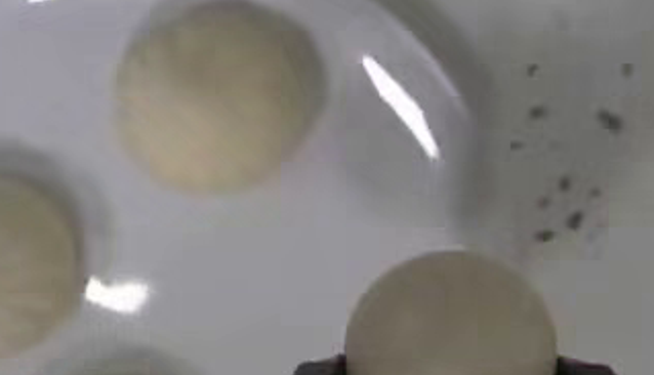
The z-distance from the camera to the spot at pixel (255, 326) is 33.3 cm.
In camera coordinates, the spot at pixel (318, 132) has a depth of 32.9 cm.
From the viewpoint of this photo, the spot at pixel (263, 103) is 31.5 cm away.
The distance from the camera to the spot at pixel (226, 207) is 32.9 cm.
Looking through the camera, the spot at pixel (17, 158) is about 32.0 cm away.
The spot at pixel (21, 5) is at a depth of 31.0 cm.
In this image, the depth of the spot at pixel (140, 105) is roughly 31.3 cm.
